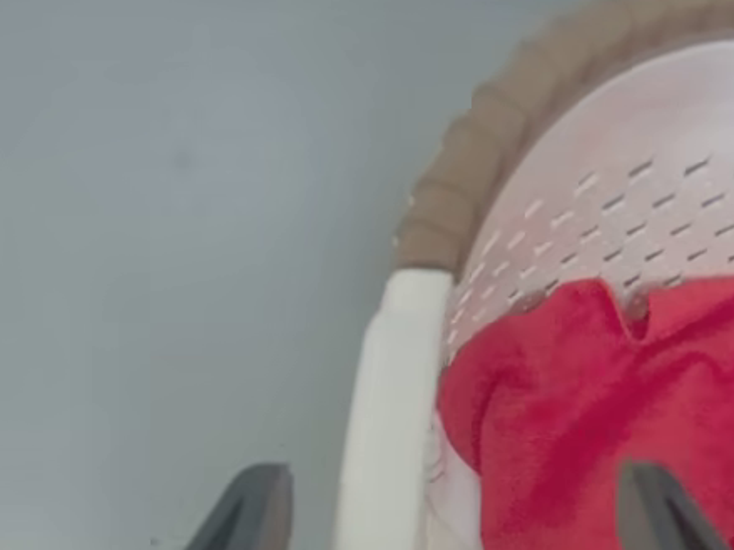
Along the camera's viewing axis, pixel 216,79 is 11.3 inches out.
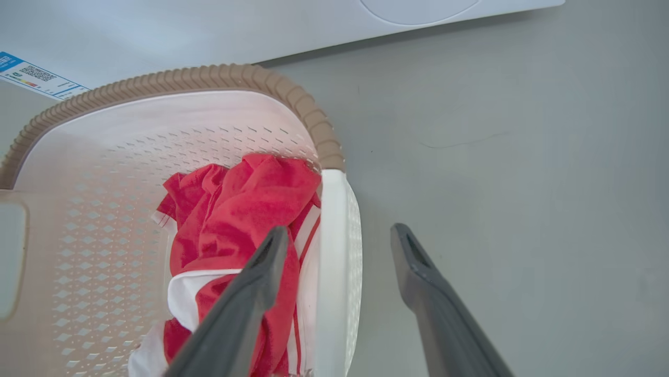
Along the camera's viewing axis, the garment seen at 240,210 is 7.6 inches out.
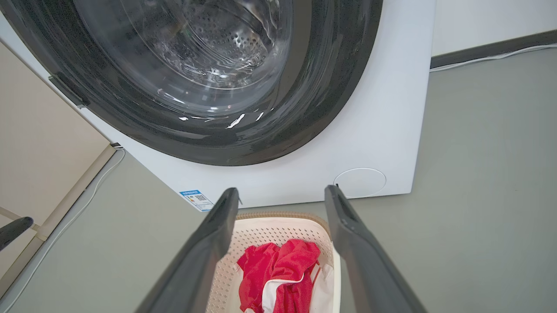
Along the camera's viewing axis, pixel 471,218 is 17.0 inches out.
